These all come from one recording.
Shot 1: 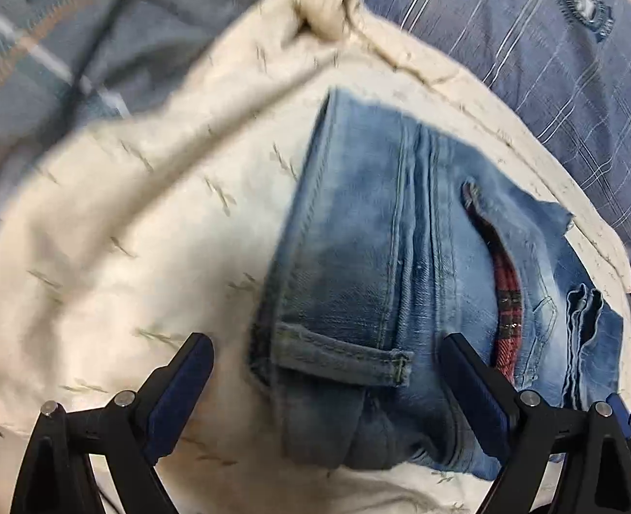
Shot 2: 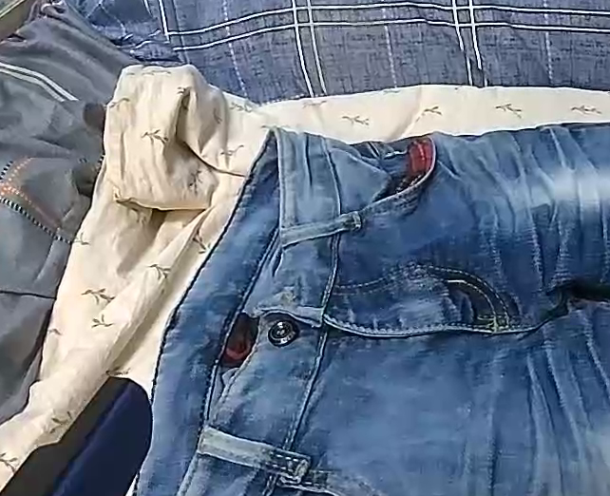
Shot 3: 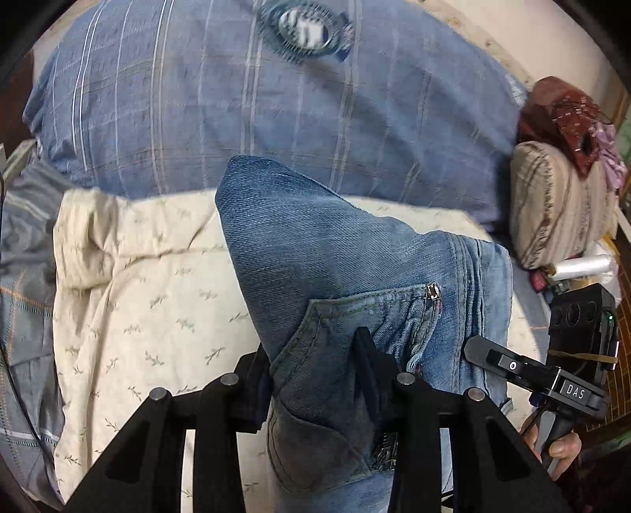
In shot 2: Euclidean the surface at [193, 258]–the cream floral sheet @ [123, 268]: 52mm.
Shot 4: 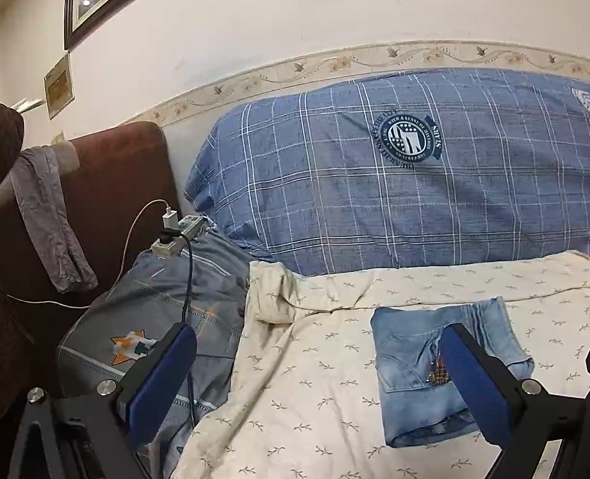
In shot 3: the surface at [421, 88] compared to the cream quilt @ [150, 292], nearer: The cream quilt @ [150, 292].
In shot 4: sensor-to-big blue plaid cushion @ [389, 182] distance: 609mm.
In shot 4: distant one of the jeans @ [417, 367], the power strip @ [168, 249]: The power strip.
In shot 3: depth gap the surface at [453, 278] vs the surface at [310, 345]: 23mm.
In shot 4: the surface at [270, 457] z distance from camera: 307mm.
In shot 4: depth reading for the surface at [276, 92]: 875mm.
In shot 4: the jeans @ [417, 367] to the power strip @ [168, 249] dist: 573mm.
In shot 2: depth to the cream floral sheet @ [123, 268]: 404mm.
